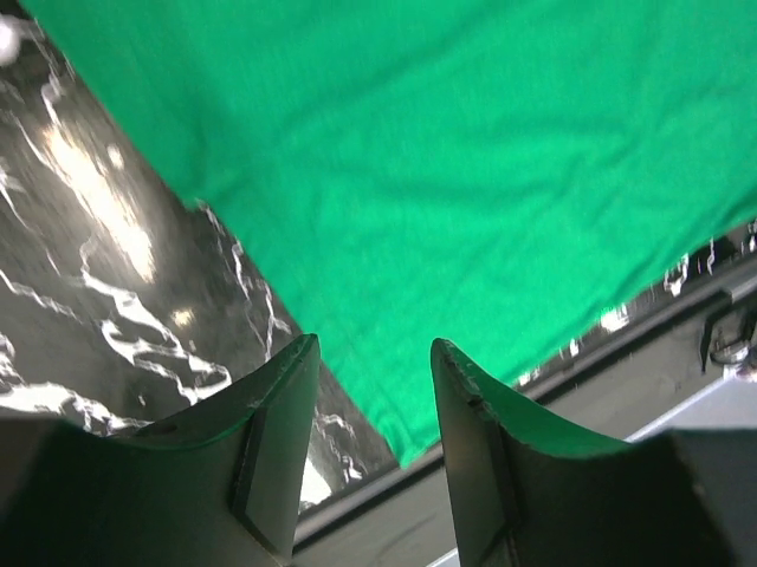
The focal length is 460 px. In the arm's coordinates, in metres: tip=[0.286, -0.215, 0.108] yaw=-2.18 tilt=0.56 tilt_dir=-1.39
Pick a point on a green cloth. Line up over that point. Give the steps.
Green cloth: at (471, 171)
Where the gripper would land: (298, 243)
Error right in the image ~ 0.095 m
Error up in the image ~ 0.028 m
Image right, in the arm's axes = (cos(yaw), sin(yaw)) = (cos(-2.18), sin(-2.18)) = (-0.572, -0.820)
Image up, in the arm's axes = (-sin(yaw), cos(yaw)) = (0.820, -0.572)
Move = error right * image right + error up * image up = 0.095 * (-0.572, -0.820) + 0.028 * (0.820, -0.572) = (-0.031, -0.094) m
Target = tip + move = (0.286, -0.215) + (-0.031, -0.094) = (0.255, -0.309) m
Distance to move = sqrt((-0.031)**2 + (-0.094)**2) = 0.099 m
Lined up to begin with (within 0.02 m)? 0.099 >= 0.02, so no
